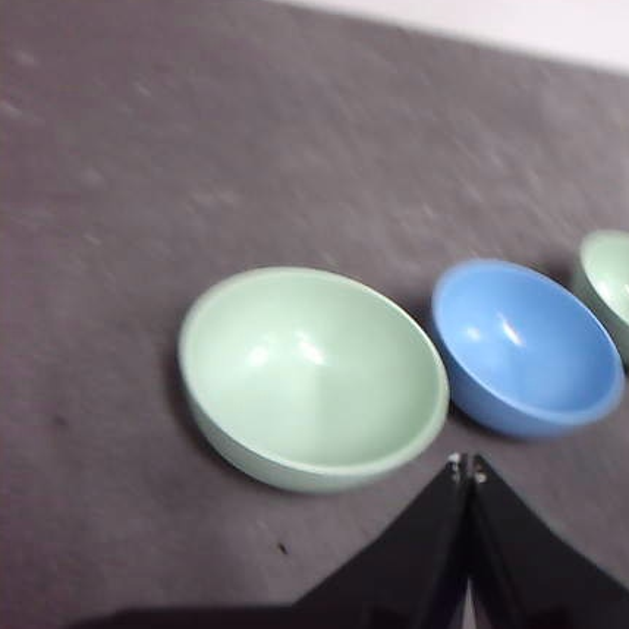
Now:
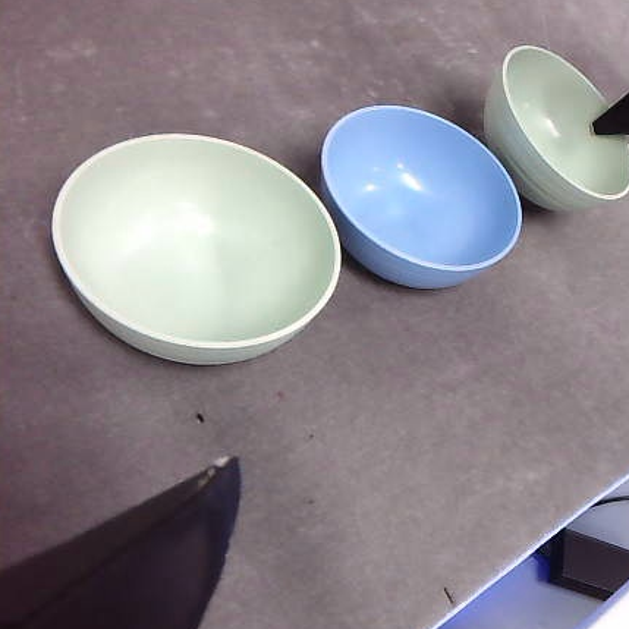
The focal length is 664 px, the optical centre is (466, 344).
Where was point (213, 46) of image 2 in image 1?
[337, 204]
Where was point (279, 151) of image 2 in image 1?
[391, 295]
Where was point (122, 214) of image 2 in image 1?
[242, 338]
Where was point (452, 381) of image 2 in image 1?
hidden
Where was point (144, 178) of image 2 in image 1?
[268, 306]
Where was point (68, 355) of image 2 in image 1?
[166, 468]
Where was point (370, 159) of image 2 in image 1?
[471, 309]
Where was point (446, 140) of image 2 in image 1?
[545, 297]
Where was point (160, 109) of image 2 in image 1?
[285, 251]
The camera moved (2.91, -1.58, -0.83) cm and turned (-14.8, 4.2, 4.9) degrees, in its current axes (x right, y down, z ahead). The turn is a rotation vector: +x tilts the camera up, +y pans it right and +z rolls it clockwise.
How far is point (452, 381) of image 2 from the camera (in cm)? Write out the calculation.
Same point in image 1: hidden, so can't triangulate
Depth ≈ 42.6 cm
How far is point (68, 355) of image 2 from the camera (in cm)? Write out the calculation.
Same point in image 1: (166, 468)
Lens distortion: small
With the camera's turn undone = (166, 468) rotated by (14.8, -4.2, -4.9) degrees = (117, 324)
Disparity in x = 117 − 68 = 49 px
Pixels from centre = 117 − 466 = -349 px
Depth = (focal length × move right − pixels from centre × move ahead) ÷ disparity = (664 × 2.91 − (-349) × (-0.83)) ÷ 49 = (1932.24 − 289.67) ÷ 49 = 1642.57 ÷ 49 = 33.5 cm
